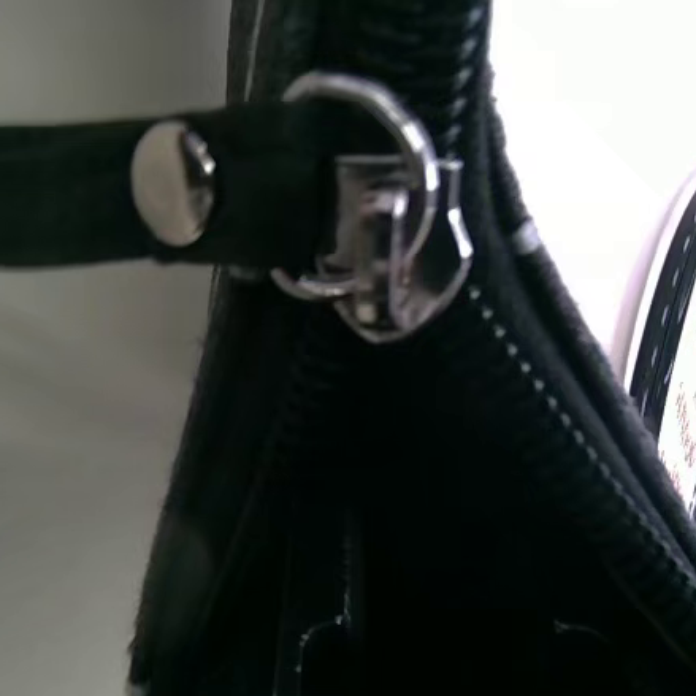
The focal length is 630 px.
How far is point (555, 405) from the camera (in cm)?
6.3
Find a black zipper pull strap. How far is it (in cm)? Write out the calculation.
Pixel: (76, 194)
Endpoints: (87, 124), (87, 263)
Size in the image = 263 − 124 = 139 px
Real size ≈ 1.4 cm
Distance = focal length × real size ÷ size in the image = 630 × 1.4 ÷ 139 = 6.3 cm
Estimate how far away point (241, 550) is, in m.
0.07
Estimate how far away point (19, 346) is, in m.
0.10
